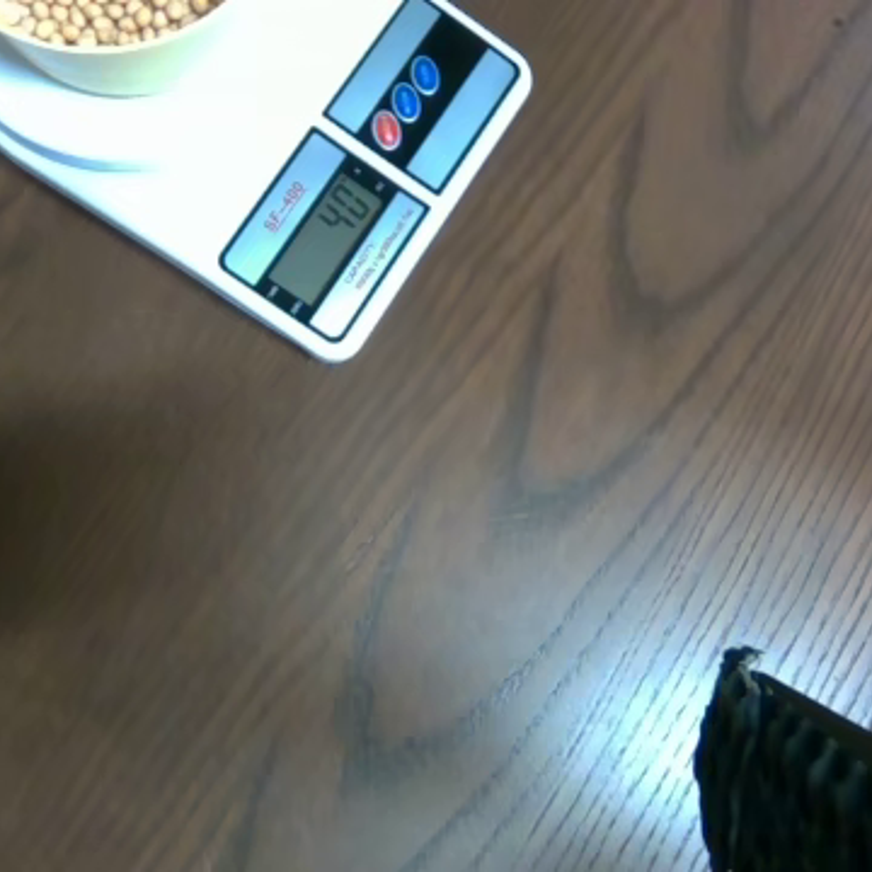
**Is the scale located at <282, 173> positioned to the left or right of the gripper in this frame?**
left

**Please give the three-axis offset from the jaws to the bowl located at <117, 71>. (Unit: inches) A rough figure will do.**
left 3 in, up 3 in and forward 8 in

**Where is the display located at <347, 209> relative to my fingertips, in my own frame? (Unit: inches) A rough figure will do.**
right 0 in, up 1 in and forward 9 in

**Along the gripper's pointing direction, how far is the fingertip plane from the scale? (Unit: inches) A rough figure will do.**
about 10 in

